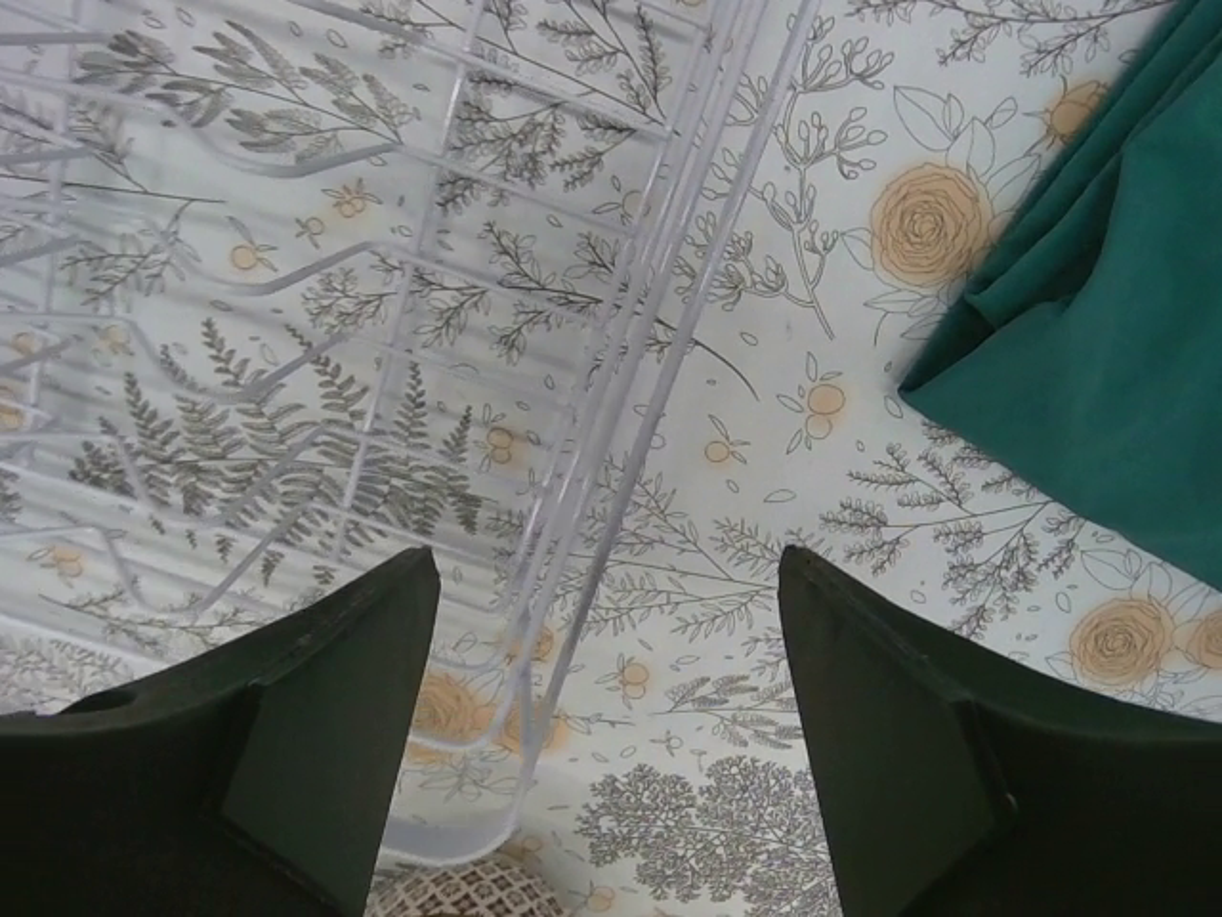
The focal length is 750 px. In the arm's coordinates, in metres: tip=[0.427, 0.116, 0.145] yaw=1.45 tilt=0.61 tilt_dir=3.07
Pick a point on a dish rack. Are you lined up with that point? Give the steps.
Dish rack: pixel (201, 486)
Going straight down, the gripper lands at: (620, 429)
Offset right in the image ≈ -0.157 m
Offset up in the image ≈ -0.024 m
Image right, in the arm's axes = (cos(yaw), sin(yaw)) = (cos(1.45), sin(1.45)) = (0.121, 0.993)
Image up, in the arm's axes = (-sin(yaw), cos(yaw)) = (-0.993, 0.121)
Move = offset right × image right + offset up × image up = -0.157 × (0.121, 0.993) + (-0.024) × (-0.993, 0.121) = (0.005, -0.159) m
New position = tip + move = (0.427, 0.116) + (0.005, -0.159) = (0.432, -0.043) m
Distance to move = √(0.005² + (-0.159)²) = 0.159 m
Lined up (within 0.02 m)? 0.159 ≥ 0.02, so no
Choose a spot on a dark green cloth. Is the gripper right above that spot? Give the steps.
Dark green cloth: pixel (1072, 362)
Going straight down, the gripper lands at: (620, 429)
Offset right in the image ≈ 0.131 m
Offset up in the image ≈ 0.031 m
Image right, in the arm's axes = (cos(yaw), sin(yaw)) = (cos(1.45), sin(1.45)) = (0.121, 0.993)
Image up, in the arm's axes = (-sin(yaw), cos(yaw)) = (-0.993, 0.121)
Move = offset right × image right + offset up × image up = 0.131 × (0.121, 0.993) + 0.031 × (-0.993, 0.121) = (-0.015, 0.134) m
New position = tip + move = (0.427, 0.116) + (-0.015, 0.134) = (0.412, 0.250) m
Distance to move = √((-0.015)² + 0.134²) = 0.135 m
Lined up (within 0.02 m)? 0.135 ≥ 0.02, so no
